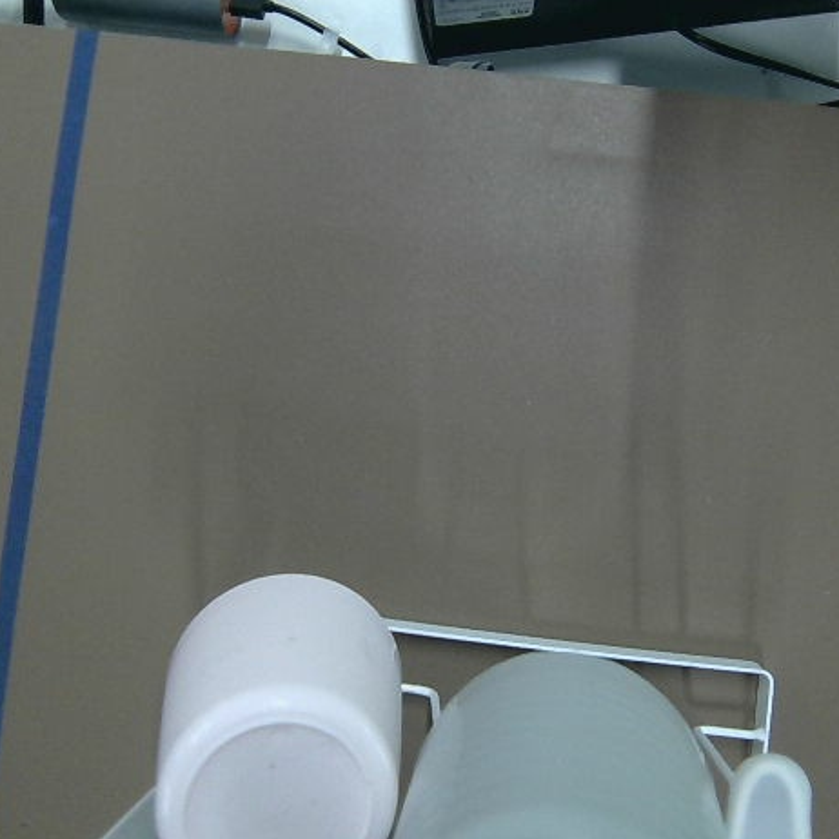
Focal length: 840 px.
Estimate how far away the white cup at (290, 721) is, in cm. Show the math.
Actual size ≈ 5.9 cm
Edge pixels: (162, 721), (400, 721)
Size in pixels = 400 - 162 = 238 px
Distance from the camera = focal length * actual size / size in pixels = 840 * 5.9 / 238 = 20.8 cm
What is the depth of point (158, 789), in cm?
19.8
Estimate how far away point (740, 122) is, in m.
0.36
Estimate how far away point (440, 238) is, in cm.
36.0
